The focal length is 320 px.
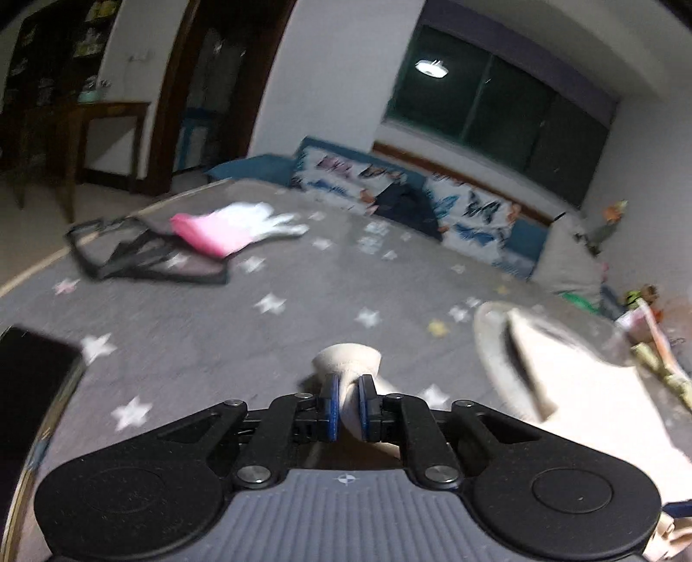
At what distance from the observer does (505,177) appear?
7.524ft

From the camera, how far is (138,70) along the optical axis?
1.57 m

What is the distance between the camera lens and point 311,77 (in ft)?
5.41

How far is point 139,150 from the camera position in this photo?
191.7 cm

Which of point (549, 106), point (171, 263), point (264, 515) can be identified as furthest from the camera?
point (549, 106)

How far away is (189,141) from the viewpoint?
8.598 feet

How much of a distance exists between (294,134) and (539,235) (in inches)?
68.18

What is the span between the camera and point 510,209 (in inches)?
68.54

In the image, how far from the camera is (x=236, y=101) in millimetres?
2777

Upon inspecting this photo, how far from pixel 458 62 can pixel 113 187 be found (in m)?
3.12

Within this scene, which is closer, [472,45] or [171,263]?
[171,263]

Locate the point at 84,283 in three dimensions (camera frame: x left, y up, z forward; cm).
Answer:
(22.1, 1.7, 20.1)

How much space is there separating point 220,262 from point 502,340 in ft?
1.06

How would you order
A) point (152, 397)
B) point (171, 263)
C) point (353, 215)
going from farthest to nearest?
point (353, 215) > point (171, 263) > point (152, 397)

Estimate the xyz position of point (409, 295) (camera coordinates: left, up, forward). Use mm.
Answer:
(-69, 9, 365)

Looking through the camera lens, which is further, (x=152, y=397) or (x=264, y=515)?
(x=152, y=397)

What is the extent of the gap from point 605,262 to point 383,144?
2015 mm

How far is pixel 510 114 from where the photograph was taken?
7.175ft

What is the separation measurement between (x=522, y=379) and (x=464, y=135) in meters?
2.66

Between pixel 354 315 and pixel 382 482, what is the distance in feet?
0.77

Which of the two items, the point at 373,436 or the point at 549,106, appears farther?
the point at 549,106

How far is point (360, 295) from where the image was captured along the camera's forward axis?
0.33 metres

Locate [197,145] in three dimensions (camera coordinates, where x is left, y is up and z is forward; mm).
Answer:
(1600, 1665, 2829)
